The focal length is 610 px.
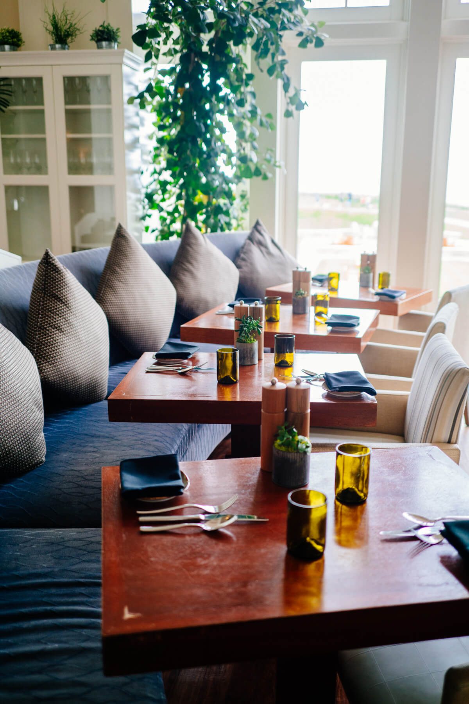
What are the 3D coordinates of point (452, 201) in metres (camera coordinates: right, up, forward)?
(1.55, 1.07, 4.36)

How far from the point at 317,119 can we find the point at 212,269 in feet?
5.81

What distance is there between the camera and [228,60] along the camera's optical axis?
3521 mm

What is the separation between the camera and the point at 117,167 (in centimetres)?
427

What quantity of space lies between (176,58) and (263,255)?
189 cm

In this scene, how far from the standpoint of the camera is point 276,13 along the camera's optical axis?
11.9 feet

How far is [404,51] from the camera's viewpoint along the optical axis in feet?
13.7

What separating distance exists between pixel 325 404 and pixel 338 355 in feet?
1.62

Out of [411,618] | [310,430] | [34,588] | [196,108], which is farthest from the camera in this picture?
[196,108]

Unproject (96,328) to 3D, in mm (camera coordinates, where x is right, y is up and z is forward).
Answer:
(-505, 86, 2248)

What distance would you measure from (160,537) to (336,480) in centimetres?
33

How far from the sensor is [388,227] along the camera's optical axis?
446 centimetres

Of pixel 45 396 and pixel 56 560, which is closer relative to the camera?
pixel 56 560

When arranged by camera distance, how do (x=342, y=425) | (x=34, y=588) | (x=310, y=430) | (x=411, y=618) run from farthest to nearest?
(x=310, y=430)
(x=342, y=425)
(x=34, y=588)
(x=411, y=618)

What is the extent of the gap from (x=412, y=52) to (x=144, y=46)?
5.82 feet

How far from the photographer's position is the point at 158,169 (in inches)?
181

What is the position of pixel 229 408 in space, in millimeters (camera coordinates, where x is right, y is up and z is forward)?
(-13, -147, 1589)

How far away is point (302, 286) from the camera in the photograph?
8.50 feet

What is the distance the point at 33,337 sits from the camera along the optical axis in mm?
2014

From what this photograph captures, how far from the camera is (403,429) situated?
6.58 feet

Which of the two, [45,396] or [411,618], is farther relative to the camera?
[45,396]

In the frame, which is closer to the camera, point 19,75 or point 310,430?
point 310,430

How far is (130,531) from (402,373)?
1944 mm
